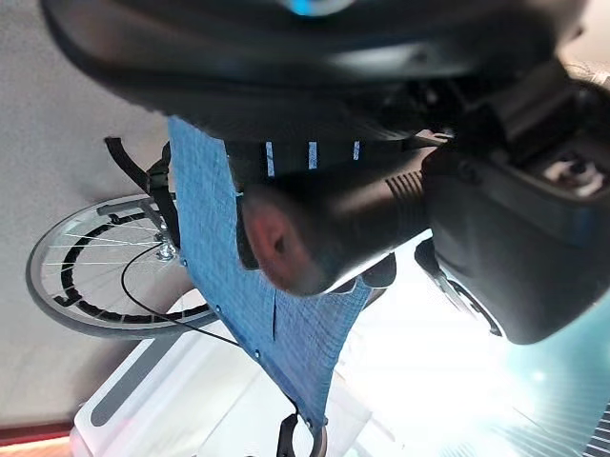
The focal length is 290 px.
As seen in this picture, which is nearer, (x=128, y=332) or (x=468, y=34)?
(x=468, y=34)

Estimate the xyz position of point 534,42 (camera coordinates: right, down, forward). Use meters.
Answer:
(0.036, -0.033, 0.048)

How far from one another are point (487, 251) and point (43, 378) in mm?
1344

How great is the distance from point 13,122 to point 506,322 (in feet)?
2.92

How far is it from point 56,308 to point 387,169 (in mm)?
694

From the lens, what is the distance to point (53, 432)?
1.05m

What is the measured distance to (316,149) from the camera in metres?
0.10

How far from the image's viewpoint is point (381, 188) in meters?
0.08

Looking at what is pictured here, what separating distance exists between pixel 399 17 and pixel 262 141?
0.153ft

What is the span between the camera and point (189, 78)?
5.2cm

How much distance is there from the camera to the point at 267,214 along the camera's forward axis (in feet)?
0.24

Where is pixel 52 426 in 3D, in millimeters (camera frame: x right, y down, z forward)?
(-987, 693, 1038)

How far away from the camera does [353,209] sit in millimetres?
72

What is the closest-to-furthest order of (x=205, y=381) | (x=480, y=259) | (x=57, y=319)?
(x=480, y=259), (x=57, y=319), (x=205, y=381)

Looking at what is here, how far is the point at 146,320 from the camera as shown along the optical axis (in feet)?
1.82

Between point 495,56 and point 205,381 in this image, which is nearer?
point 495,56

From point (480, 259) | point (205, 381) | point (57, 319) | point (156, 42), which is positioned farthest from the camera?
point (205, 381)

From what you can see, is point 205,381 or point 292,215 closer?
point 292,215

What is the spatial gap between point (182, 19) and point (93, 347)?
1.31 metres

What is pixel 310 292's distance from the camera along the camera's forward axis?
0.236 ft

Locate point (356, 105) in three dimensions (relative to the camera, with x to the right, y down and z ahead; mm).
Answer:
(8, -30, 65)

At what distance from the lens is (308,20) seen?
44mm

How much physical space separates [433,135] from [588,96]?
0.117 ft
